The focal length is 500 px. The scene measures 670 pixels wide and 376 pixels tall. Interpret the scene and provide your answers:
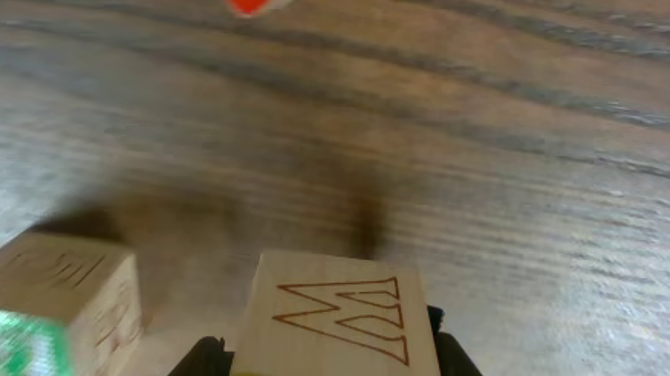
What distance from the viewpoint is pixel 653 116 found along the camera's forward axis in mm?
99

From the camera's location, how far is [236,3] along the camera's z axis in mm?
69

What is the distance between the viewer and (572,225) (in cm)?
10.9

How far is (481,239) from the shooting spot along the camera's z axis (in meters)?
0.112

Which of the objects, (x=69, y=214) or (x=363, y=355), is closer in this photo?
(x=363, y=355)

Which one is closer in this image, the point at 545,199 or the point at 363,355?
the point at 363,355

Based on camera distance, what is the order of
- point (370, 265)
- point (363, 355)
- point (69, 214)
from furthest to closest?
point (69, 214) > point (370, 265) > point (363, 355)

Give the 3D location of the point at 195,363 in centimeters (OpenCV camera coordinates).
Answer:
(-2.2, 2.7, 7.5)

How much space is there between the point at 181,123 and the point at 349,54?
0.040 metres

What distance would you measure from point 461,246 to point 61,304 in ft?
0.284

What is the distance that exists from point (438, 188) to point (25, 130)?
9.6 centimetres

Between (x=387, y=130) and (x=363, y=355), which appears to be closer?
(x=363, y=355)

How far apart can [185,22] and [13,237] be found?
6.9 cm

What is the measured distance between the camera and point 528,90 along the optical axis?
0.325 feet

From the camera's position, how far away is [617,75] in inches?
3.81

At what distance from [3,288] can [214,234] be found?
0.046m

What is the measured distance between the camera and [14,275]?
0.104 m

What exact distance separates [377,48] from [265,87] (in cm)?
2.4

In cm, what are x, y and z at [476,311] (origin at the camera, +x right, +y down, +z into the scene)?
(3.3, 2.9, 11.9)

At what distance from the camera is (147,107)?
0.349 feet

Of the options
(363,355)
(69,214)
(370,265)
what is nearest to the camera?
(363,355)

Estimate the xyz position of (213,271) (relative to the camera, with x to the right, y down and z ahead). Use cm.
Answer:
(-3.0, 2.1, 12.1)

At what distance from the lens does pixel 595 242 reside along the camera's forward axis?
110 mm
